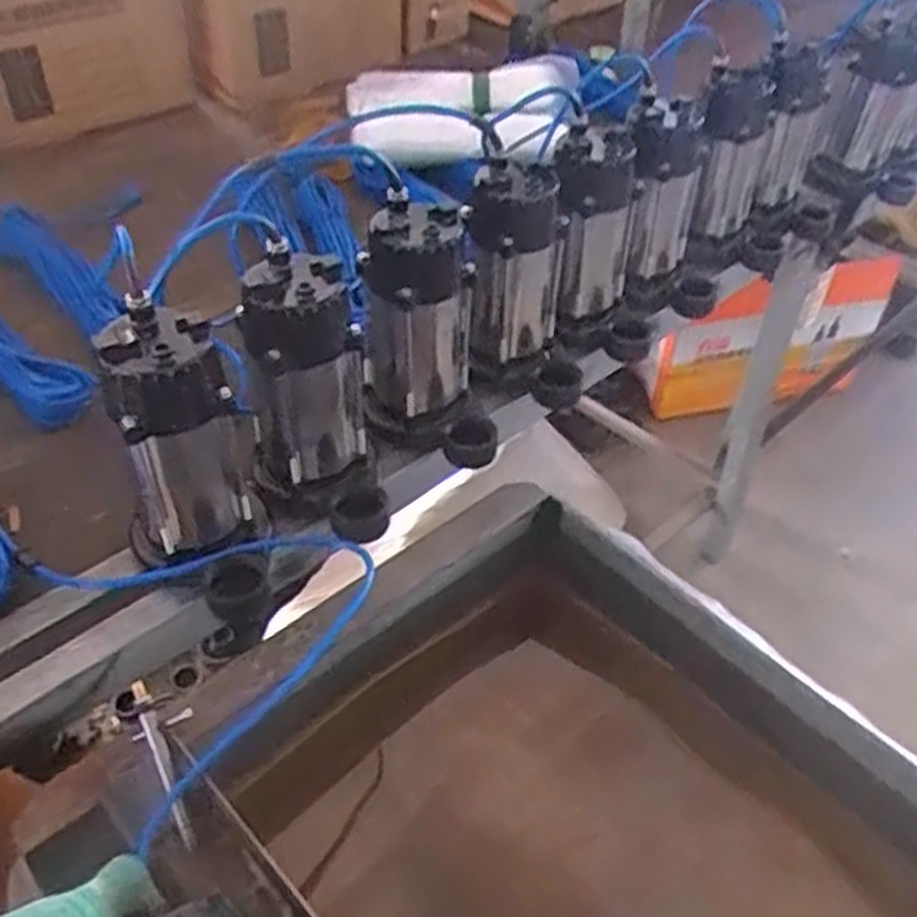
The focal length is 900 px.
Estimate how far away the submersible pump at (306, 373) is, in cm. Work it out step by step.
Opposite edges: (287, 244), (333, 529)
True span ≈ 25.7 cm
Span in pixels = √((333 - 287)² + (529 - 244)²) = 289 px
Depth = focal length · true span / span in pixels = 900 · 25.7 / 289 = 80.0 cm
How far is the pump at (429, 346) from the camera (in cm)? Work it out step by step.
Opposite edges: (392, 189), (429, 451)
True span ≈ 26.3 cm
Span in pixels = √((429 - 392)² + (451 - 189)²) = 265 px
Depth = focal length · true span / span in pixels = 900 · 26.3 / 265 = 89.3 cm
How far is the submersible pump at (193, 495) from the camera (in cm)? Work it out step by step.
Opposite edges: (140, 288), (212, 655)
True span ≈ 31.5 cm
Span in pixels = √((212 - 140)² + (655 - 288)²) = 374 px
Depth = focal length · true span / span in pixels = 900 · 31.5 / 374 = 75.8 cm
